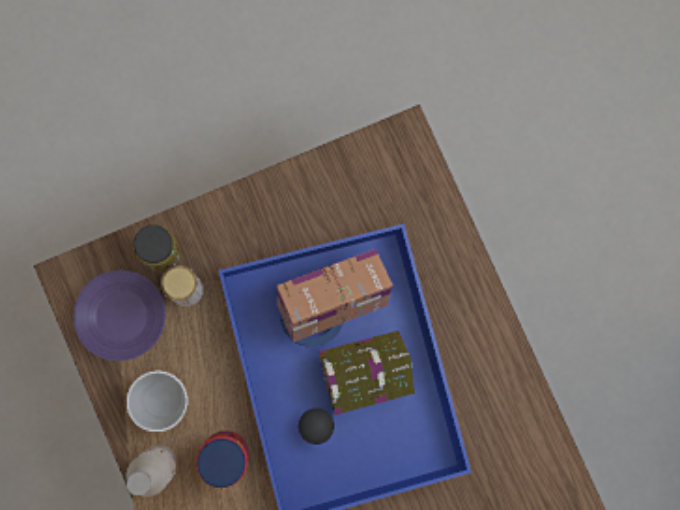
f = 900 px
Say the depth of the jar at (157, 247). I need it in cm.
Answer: roughly 134cm
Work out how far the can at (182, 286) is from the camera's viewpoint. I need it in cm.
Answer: roughly 133cm
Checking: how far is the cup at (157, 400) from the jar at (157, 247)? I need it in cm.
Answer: roughly 26cm
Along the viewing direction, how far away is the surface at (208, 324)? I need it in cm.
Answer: roughly 145cm
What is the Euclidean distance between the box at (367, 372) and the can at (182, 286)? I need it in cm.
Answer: roughly 31cm
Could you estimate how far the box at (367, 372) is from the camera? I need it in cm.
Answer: roughly 137cm
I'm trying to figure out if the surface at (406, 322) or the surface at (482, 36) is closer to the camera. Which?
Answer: the surface at (406, 322)
